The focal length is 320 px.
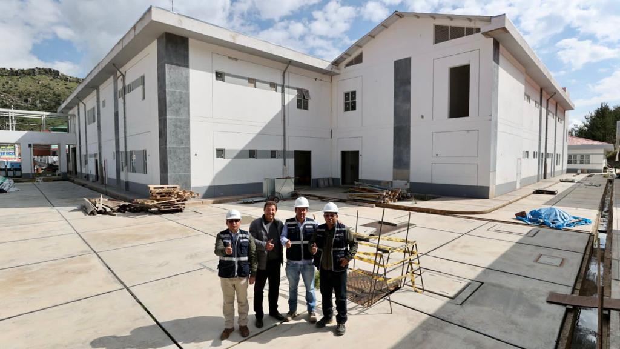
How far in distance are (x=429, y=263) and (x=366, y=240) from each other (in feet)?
4.83

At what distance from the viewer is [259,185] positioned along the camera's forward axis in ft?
64.4

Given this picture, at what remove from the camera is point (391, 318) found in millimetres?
4672

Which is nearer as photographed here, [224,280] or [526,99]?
[224,280]

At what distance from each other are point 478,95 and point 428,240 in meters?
11.4

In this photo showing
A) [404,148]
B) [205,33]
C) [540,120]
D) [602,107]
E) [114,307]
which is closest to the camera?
[114,307]

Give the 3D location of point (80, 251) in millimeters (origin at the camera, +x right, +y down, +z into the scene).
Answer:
(-5857, 1968, 8039)

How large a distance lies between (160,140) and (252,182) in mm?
5679

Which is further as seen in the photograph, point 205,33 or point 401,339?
point 205,33

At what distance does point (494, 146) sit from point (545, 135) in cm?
1768

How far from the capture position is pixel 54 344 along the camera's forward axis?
13.3 feet

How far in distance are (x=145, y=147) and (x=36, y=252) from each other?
10.7 metres

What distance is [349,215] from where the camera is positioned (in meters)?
13.0

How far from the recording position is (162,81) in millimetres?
15688

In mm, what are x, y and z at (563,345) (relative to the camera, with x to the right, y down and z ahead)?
(3294, 2210, 4090)

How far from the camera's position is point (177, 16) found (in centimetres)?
1483

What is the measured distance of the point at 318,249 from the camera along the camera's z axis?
4.41 metres

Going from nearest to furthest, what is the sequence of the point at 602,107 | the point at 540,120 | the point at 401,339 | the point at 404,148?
1. the point at 401,339
2. the point at 404,148
3. the point at 540,120
4. the point at 602,107

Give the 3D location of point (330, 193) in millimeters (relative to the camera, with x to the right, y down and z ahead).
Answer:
(1300, 1187, 19625)

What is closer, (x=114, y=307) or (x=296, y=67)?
(x=114, y=307)

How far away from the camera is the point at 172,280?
20.0 feet

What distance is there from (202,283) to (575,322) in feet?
20.0

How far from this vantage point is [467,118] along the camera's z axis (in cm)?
1717
